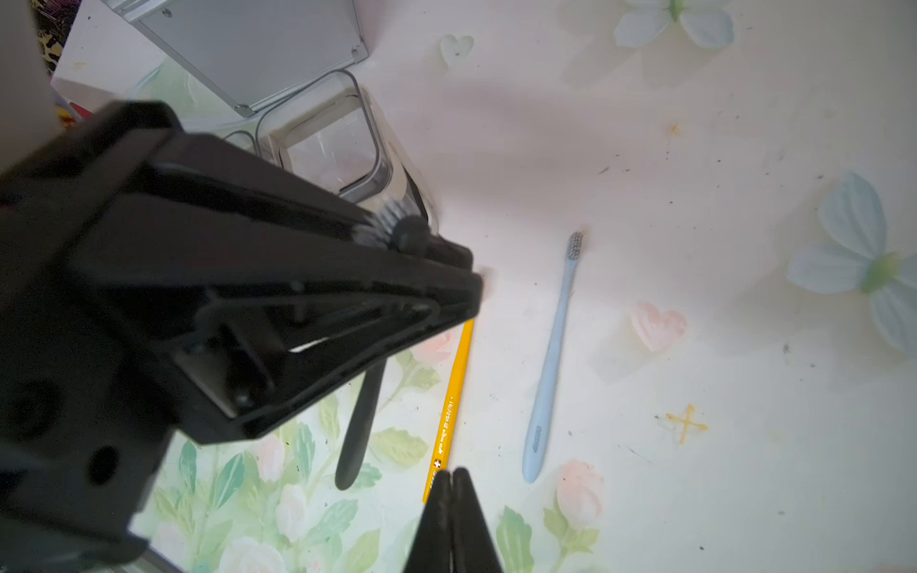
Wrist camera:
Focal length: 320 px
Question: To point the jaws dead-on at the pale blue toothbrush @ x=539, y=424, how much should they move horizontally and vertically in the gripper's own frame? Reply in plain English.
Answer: Move the gripper 69 mm to the right and 106 mm down.

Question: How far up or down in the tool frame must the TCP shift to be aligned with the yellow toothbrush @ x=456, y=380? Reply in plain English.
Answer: In gripper coordinates, the vertical correction needed to align with the yellow toothbrush @ x=456, y=380 is 88 mm down.

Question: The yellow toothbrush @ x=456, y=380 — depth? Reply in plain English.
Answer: 267 mm or so.

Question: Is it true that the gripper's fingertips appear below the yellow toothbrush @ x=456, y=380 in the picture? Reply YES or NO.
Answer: YES.

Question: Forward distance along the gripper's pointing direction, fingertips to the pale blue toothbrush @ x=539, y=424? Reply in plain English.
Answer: 122 mm or so.

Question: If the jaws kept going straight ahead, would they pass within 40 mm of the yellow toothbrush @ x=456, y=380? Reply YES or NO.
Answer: NO

